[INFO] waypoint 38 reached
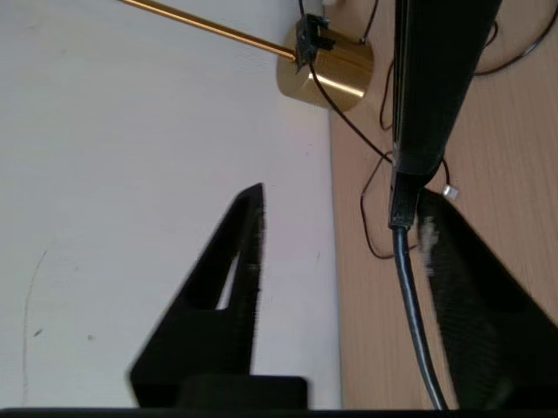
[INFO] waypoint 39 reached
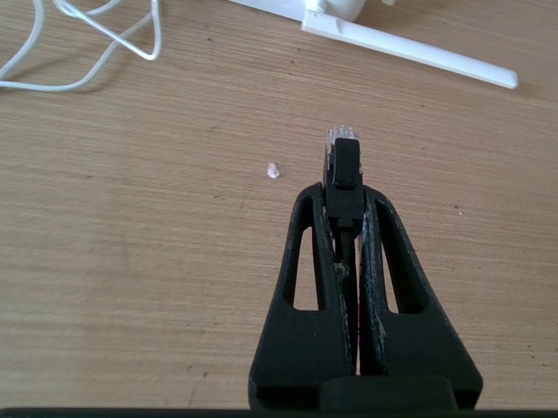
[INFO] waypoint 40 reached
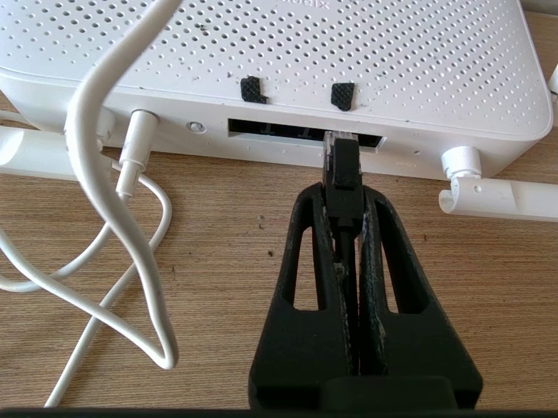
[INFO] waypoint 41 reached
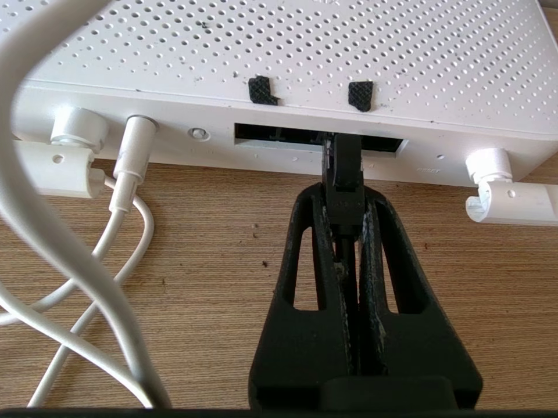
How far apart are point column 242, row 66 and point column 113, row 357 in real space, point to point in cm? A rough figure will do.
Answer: about 9 centimeters
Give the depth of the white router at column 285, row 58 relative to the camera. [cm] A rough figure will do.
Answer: about 11 centimeters
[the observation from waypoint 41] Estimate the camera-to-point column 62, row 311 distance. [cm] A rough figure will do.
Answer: about 12 centimeters
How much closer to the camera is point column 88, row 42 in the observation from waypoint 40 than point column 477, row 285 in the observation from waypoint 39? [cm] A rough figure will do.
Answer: 10 centimeters
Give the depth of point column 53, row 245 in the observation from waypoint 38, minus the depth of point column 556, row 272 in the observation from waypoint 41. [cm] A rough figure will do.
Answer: 26 centimeters
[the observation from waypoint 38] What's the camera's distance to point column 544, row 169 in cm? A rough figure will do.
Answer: about 33 centimeters
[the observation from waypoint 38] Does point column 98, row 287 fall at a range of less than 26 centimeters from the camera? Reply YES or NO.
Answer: NO
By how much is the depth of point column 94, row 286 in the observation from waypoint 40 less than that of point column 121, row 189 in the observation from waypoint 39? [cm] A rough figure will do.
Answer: 9 centimeters
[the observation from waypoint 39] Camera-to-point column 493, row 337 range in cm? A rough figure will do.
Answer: about 21 centimeters
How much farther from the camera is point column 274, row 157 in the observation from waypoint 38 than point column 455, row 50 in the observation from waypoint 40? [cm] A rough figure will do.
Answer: 44 centimeters
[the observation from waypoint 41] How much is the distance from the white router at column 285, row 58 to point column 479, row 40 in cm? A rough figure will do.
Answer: about 7 centimeters
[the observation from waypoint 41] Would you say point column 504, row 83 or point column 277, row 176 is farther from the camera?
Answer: point column 277, row 176
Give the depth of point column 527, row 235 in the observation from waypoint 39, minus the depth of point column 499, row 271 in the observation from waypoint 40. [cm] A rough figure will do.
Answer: 9 centimeters
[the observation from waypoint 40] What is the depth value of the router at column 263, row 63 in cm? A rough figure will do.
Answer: about 12 centimeters
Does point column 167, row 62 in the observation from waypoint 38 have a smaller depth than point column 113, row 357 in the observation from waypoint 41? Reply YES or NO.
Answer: NO
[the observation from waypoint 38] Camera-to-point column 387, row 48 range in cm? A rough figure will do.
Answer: about 54 centimeters
